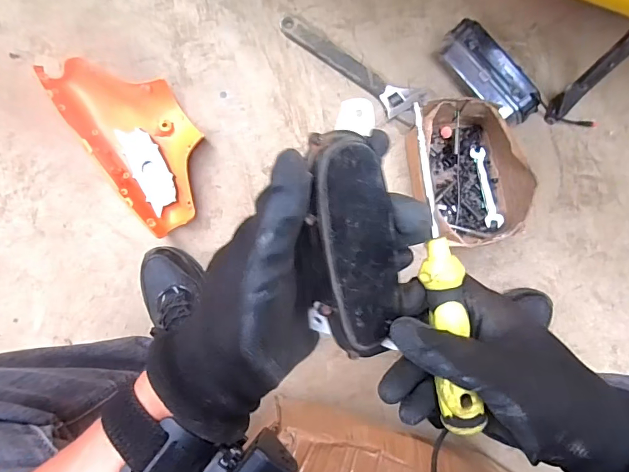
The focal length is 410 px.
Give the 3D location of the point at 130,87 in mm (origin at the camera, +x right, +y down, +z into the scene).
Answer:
(-289, -234, 637)

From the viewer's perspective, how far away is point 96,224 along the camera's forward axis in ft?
2.194

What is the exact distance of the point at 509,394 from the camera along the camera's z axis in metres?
0.211

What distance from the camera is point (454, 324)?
244 millimetres

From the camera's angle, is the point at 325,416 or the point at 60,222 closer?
the point at 325,416

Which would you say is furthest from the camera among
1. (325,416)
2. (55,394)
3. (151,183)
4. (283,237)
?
(151,183)

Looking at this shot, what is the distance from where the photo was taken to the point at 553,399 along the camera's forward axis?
8.21 inches

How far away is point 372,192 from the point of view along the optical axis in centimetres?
22.1

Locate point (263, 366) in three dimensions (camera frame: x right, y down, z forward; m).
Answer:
(-0.026, 0.066, 0.205)

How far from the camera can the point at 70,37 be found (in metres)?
0.674

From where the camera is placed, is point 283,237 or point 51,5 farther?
point 51,5

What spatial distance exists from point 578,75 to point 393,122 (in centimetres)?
32.1

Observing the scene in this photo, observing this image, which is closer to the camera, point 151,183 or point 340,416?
point 340,416

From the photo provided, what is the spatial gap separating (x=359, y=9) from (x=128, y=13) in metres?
0.389

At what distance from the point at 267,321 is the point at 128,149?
565 millimetres

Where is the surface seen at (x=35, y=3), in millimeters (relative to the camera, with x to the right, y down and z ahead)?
(-462, -386, 672)

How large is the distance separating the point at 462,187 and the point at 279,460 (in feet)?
1.838

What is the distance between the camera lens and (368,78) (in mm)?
678

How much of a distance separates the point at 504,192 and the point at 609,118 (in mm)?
248

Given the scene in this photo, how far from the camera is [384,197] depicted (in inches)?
8.95

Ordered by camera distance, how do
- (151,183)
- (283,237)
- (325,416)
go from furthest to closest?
(151,183), (325,416), (283,237)

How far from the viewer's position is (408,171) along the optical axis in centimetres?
68.0

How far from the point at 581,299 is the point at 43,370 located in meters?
0.756
